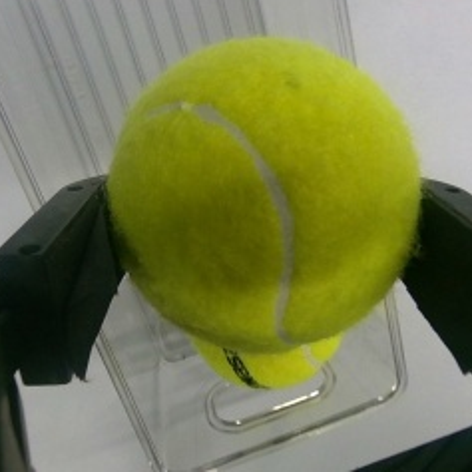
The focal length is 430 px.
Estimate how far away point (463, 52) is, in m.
0.204
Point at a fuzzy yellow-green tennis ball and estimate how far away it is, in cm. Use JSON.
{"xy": [263, 184], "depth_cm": 7.9}
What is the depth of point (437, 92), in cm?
20.7
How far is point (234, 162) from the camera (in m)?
0.080
